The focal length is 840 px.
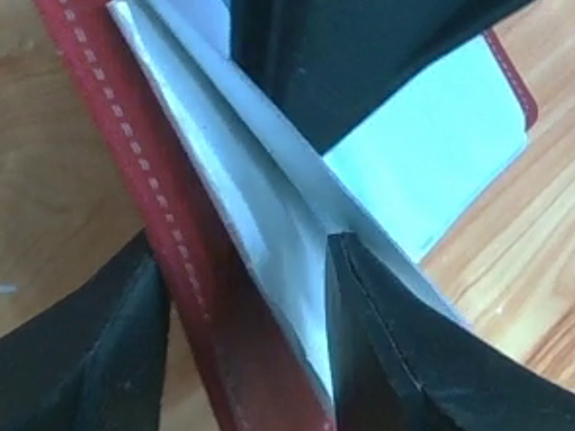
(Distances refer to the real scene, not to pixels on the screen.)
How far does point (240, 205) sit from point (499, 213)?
12.7 centimetres

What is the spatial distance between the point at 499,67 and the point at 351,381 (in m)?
0.143

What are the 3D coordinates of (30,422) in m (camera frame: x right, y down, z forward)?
(-0.020, 0.016, 0.067)

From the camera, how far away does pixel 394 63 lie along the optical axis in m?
0.140

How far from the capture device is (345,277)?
0.392 ft

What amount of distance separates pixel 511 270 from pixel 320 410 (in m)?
0.103

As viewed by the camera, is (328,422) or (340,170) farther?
(340,170)

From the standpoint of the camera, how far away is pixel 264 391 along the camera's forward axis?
0.482 ft

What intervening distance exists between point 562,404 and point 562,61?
215 millimetres

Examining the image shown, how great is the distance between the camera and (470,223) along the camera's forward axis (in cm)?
23.5

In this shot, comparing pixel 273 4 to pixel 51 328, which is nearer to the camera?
pixel 51 328

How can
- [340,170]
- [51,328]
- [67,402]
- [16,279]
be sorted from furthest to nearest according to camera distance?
[340,170] → [16,279] → [51,328] → [67,402]

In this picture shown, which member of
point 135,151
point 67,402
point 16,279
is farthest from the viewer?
point 16,279

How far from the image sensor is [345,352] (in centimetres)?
11.1

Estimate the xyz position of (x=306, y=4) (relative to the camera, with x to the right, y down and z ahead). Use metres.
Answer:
(0.003, -0.031, 0.124)

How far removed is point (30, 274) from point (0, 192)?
0.017 metres

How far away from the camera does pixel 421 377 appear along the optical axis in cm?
8.5

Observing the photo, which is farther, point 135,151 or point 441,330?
point 135,151

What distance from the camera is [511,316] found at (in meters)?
0.240

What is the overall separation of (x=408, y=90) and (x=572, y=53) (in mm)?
102

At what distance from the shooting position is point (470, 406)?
7.5 cm

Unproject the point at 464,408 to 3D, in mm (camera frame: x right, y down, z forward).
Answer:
(15, 17, 75)

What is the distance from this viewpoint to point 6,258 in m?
0.157
